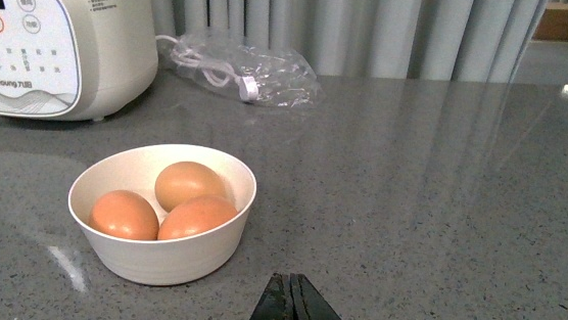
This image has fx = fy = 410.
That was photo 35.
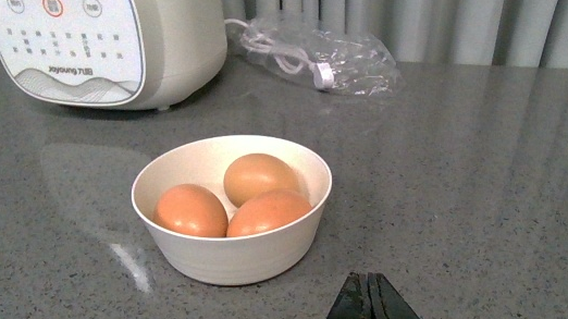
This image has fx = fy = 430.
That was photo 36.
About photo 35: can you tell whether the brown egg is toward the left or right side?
Left

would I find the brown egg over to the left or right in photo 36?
Left

